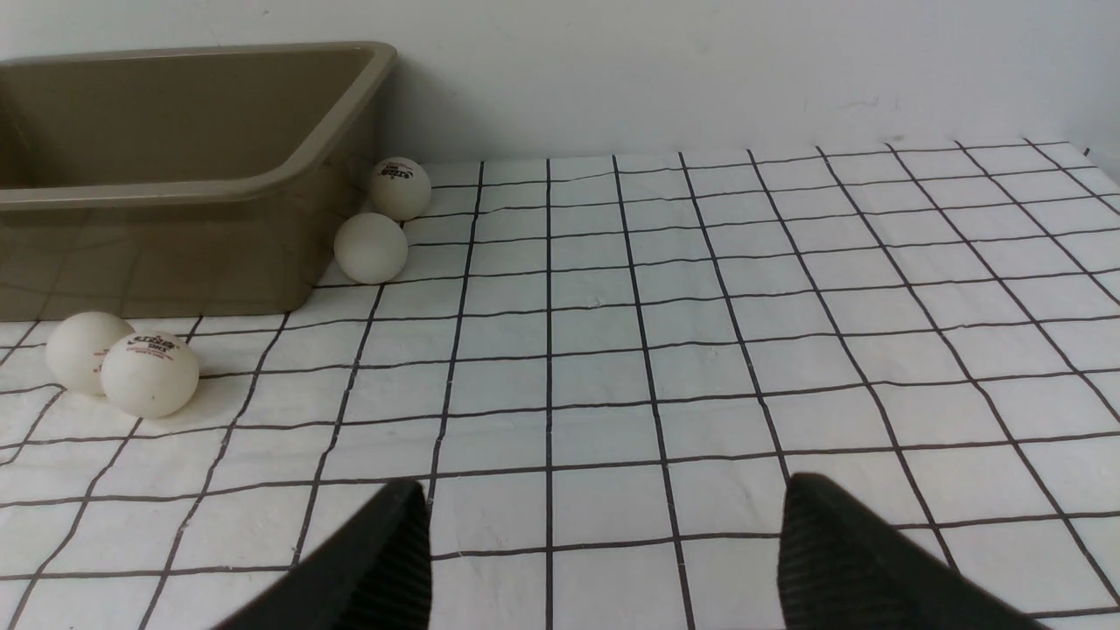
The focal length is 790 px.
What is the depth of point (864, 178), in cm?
53.6
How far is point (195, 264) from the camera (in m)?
0.408
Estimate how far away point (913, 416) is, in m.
0.347
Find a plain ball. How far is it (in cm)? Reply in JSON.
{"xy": [83, 338], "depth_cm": 37.2}
